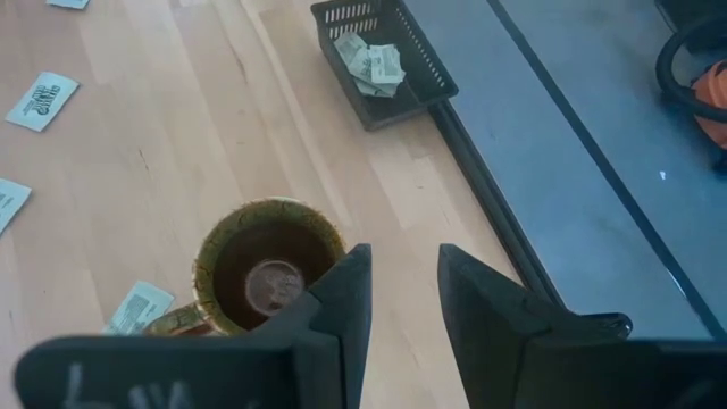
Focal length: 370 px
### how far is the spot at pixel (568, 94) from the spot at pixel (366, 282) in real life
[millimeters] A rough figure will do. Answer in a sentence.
The 3D distance between the spot at pixel (366, 282) and the spot at pixel (568, 94) comes to 2028mm.

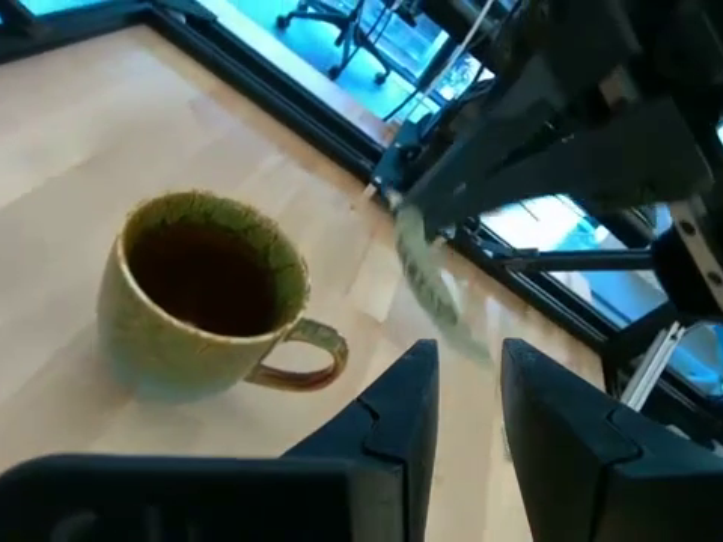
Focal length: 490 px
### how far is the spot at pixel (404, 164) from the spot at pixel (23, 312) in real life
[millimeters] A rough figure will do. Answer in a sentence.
The 3D distance between the spot at pixel (23, 312) and the spot at pixel (404, 164) comes to 437mm.

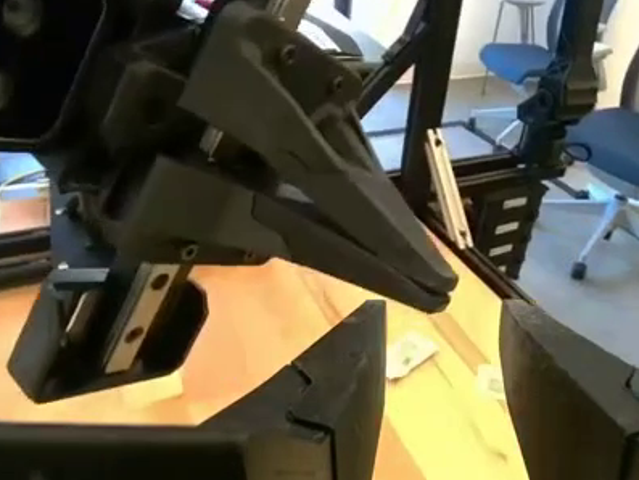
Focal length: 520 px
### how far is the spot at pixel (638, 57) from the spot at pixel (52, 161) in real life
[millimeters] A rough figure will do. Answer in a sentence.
The 3D distance between the spot at pixel (52, 161) and the spot at pixel (638, 57) comes to 2386mm.

